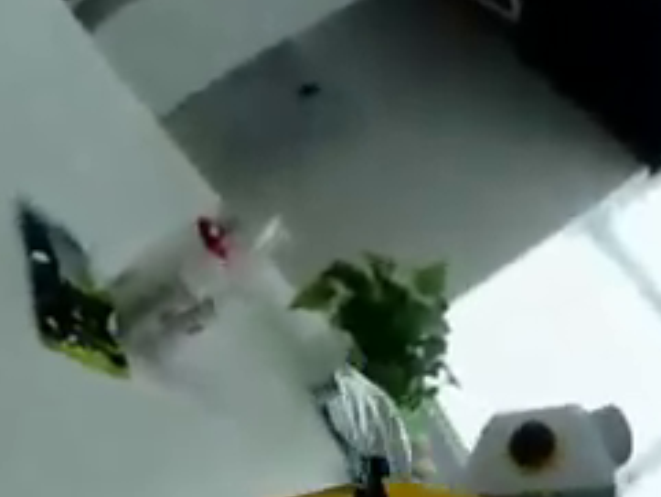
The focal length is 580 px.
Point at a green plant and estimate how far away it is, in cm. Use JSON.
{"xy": [390, 314], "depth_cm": 122.3}
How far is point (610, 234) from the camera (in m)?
2.765
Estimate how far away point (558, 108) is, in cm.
325.2
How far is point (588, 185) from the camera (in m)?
2.942
